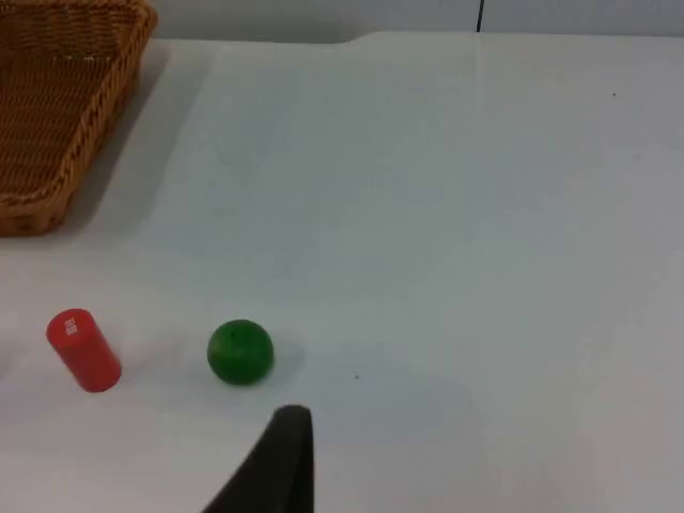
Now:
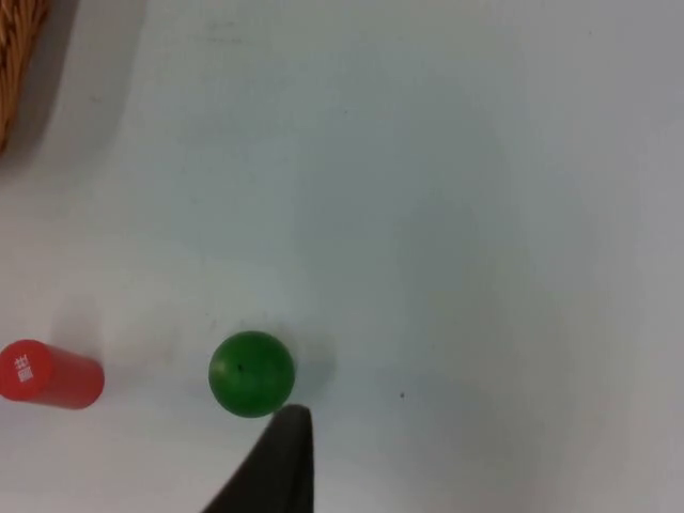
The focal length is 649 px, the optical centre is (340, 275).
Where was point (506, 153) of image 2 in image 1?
[431, 226]
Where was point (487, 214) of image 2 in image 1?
[420, 261]
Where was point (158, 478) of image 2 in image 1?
[159, 440]
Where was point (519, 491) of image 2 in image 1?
[451, 441]
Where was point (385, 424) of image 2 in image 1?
[344, 398]
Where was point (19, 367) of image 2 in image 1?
[67, 325]
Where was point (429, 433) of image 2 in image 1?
[379, 403]
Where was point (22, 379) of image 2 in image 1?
[69, 333]
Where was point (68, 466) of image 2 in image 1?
[84, 433]
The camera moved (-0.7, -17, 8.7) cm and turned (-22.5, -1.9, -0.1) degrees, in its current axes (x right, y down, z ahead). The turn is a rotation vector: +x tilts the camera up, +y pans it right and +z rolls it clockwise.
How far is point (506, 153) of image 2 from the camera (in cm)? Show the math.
Same point in image 1: (431, 226)
Lens distortion: small
With the camera's turn undone = (431, 226) rotated by (22.5, 1.9, 0.1) degrees = (466, -54)
Parallax in y = -54 - 153 = -207 px
Pixels from centre = -54 - 275 = -329 px
Depth = (focal length · move down - pixels from centre · move ahead) / parallax = (649 · (-17) - (-329) · 8.7) / (-207) = (-11033 - (-2862.3)) / (-207) = -8170.7 / (-207) = 39.5 cm
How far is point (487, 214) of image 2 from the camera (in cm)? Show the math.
Same point in image 1: (420, 261)
Lens distortion: small
With the camera's turn undone = (420, 261) rotated by (22.5, 1.9, 0.1) degrees = (451, -11)
Parallax in y = -11 - 214 = -225 px
Pixels from centre = -11 - 275 = -286 px
Depth = (focal length · move down - pixels from centre · move ahead) / parallax = (649 · (-17) - (-286) · 8.7) / (-225) = (-11033 - (-2488.2)) / (-225) = -8544.8 / (-225) = 38.0 cm
